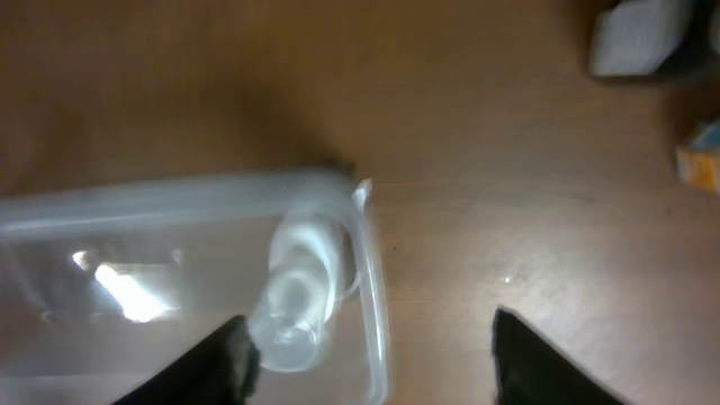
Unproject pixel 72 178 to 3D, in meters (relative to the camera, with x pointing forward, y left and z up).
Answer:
(0.279, 0.219, 0.018)

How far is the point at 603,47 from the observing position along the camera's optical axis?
8.40 inches

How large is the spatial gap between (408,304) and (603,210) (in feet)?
0.531

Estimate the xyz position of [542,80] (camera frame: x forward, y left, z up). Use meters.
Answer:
(0.240, -0.123, 0.080)

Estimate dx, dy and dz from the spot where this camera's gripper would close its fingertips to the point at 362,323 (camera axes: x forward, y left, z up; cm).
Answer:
(21.1, -0.5, -6.8)

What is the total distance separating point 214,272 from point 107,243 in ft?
0.294

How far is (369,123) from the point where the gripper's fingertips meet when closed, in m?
0.183

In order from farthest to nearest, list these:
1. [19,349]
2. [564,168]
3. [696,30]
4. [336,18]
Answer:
1. [19,349]
2. [564,168]
3. [336,18]
4. [696,30]

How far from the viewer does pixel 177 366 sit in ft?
0.214

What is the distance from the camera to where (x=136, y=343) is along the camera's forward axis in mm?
326

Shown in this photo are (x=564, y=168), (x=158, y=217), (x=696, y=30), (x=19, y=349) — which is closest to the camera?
(x=696, y=30)

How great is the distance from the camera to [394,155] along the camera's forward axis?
0.261m

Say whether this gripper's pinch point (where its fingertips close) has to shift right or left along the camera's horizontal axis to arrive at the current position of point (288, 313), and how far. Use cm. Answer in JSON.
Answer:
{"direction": "left", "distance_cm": 2.9}

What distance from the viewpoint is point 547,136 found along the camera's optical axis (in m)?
0.252

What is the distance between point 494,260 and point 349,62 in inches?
7.18

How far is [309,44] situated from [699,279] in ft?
1.115

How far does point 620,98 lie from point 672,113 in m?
0.037

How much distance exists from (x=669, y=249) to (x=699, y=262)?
0.086ft

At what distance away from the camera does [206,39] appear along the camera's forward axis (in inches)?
9.57

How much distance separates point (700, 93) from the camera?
0.238 m

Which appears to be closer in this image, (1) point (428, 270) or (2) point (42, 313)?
(1) point (428, 270)

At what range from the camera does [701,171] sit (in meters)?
0.231

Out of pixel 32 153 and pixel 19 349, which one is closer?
pixel 32 153

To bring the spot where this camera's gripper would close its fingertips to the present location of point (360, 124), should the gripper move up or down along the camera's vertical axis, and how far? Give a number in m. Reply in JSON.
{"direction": "up", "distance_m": 0.089}

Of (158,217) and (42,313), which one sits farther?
(42,313)

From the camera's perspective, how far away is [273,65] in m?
0.246

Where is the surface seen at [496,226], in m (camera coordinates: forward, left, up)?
(0.274, -0.105, -0.019)
